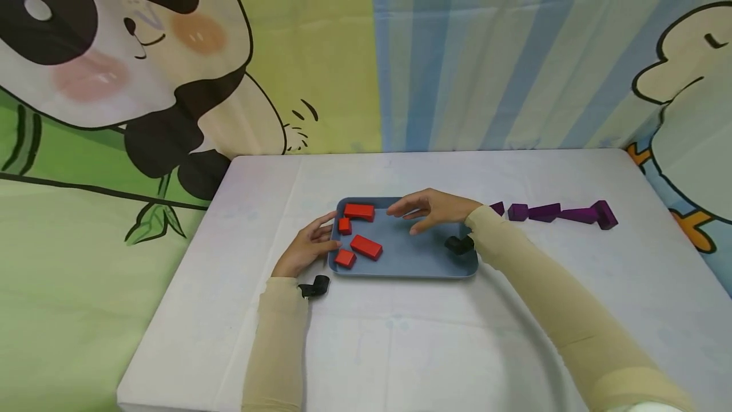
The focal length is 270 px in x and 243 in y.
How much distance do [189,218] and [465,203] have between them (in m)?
0.599

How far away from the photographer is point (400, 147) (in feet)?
2.238

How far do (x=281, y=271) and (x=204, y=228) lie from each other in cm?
28.3

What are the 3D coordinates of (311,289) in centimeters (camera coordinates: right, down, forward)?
(-10.0, 16.2, 46.9)

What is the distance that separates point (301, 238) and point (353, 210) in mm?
133

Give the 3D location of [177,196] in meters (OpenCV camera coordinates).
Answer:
(-0.421, -0.024, 0.590)

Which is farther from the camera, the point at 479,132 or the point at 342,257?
the point at 479,132

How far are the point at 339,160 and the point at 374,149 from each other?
3.82 inches

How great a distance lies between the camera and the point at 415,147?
678 millimetres

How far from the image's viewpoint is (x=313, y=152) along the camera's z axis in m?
0.720

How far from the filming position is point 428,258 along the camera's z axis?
51.3 cm

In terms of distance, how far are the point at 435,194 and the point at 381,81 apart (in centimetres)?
27.2

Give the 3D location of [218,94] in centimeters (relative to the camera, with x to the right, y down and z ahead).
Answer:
(-33.0, -27.3, 58.7)

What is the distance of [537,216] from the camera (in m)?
0.547

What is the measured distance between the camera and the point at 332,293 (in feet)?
1.632

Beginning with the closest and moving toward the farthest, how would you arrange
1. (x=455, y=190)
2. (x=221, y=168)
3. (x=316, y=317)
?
(x=316, y=317)
(x=455, y=190)
(x=221, y=168)

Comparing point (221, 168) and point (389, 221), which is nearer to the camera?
point (389, 221)

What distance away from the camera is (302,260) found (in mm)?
454

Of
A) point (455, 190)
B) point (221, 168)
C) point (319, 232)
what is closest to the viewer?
point (319, 232)

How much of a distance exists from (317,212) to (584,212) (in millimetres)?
545

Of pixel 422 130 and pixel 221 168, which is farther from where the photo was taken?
pixel 221 168

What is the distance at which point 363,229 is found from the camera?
572 millimetres

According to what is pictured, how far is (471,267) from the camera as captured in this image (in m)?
0.493
